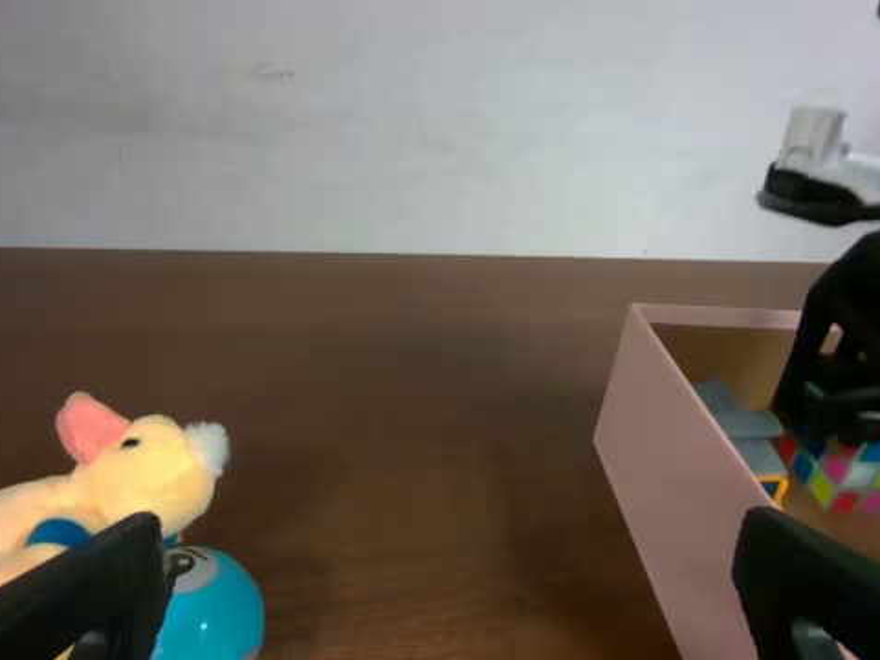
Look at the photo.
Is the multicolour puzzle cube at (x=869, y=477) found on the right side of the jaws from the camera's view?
yes
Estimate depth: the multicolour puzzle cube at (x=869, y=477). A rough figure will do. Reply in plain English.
The distance from the camera to the multicolour puzzle cube at (x=869, y=477) is 346 mm.
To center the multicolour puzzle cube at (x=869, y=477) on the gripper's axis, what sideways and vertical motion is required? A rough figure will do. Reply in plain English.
The alignment correction needed for the multicolour puzzle cube at (x=869, y=477) in the gripper's frame is 242 mm right and 157 mm down.
